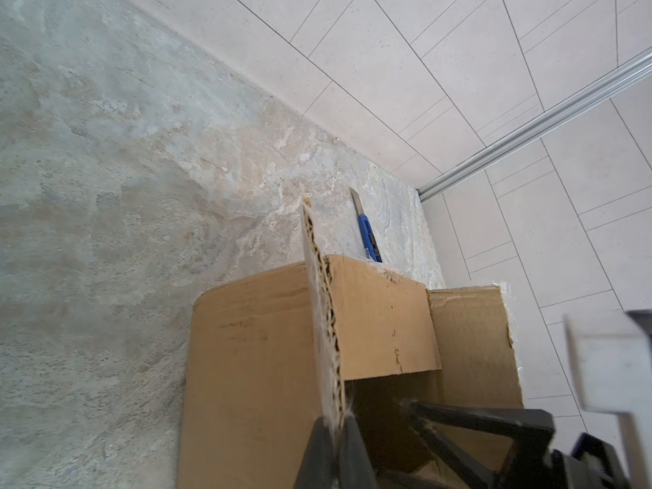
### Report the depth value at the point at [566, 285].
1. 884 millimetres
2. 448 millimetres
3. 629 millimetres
3

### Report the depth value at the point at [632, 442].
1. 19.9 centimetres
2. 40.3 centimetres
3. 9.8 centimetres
3

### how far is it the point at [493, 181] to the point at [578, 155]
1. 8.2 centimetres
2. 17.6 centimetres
2

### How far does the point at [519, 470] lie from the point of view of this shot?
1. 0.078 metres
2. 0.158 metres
2

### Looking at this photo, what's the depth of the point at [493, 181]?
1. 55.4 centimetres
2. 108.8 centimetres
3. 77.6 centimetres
3

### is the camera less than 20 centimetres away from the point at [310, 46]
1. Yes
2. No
2

